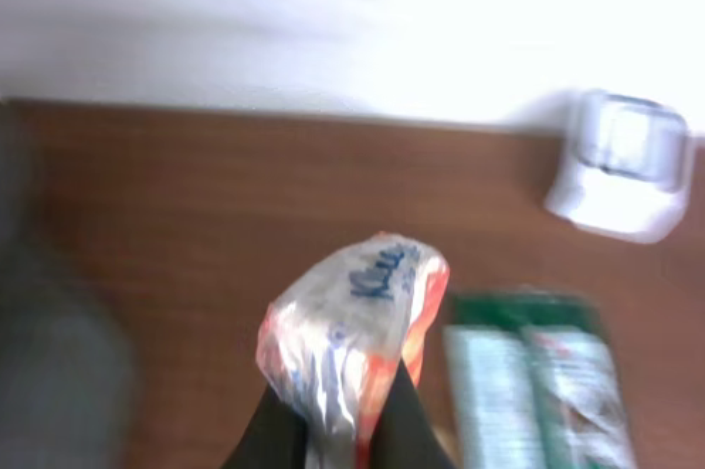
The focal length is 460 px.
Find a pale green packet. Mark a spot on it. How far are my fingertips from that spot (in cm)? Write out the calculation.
Where the fingertips would meet: pixel (323, 377), depth ≈ 9.5 cm
Pale green packet: pixel (534, 376), depth ≈ 40.3 cm
Ahead = object depth - fingertip depth = 40.3 - 9.5 = 30.8 cm
Right of the fingertips ≈ 18.2 cm
Down from the fingertips ≈ 10.8 cm
Total distance = sqrt(ahead^2 + right^2 + down^2) = sqrt(30.8^2 + 18.2^2 + 10.8^2) = 37.4 cm
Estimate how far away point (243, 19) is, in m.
0.480
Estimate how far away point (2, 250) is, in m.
0.450
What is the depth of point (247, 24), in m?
0.485
